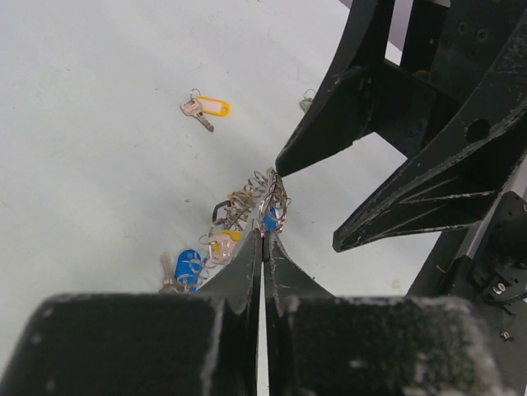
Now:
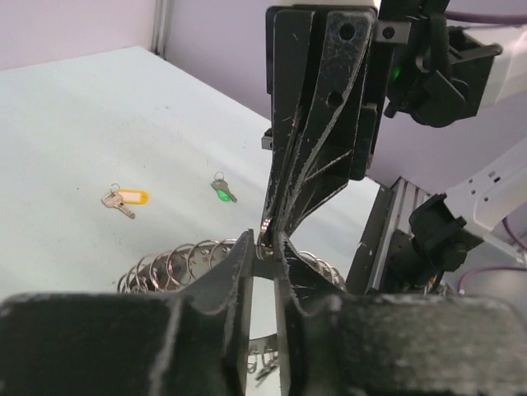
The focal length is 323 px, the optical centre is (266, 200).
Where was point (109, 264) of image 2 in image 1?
[183, 179]
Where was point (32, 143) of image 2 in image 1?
[113, 31]
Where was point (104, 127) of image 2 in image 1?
[187, 18]
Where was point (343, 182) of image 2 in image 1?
moved
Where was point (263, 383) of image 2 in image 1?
hidden
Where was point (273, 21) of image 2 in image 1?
moved
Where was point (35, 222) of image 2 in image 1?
[113, 122]
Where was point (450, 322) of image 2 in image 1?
on the gripper
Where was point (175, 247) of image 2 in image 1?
[253, 171]
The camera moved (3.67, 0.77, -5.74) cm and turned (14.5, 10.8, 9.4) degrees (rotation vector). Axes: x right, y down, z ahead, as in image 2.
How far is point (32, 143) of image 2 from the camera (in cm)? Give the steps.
Match in image 1: (113, 31)
Lens distortion: small
Without the rotation = (113, 31) rotated by (-14.5, -10.8, -9.4) degrees = (28, 143)
Parallax in x = 28 - 32 = -4 px, too small to triangulate
Depth by eye ≈ 47.4 cm
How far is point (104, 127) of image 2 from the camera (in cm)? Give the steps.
Match in image 1: (187, 18)
Lens distortion: small
Without the rotation = (187, 18) rotated by (-14.5, -10.8, -9.4) degrees = (108, 124)
Parallax in x = 108 - 104 = 4 px, too small to triangulate
Depth by eye ≈ 55.4 cm
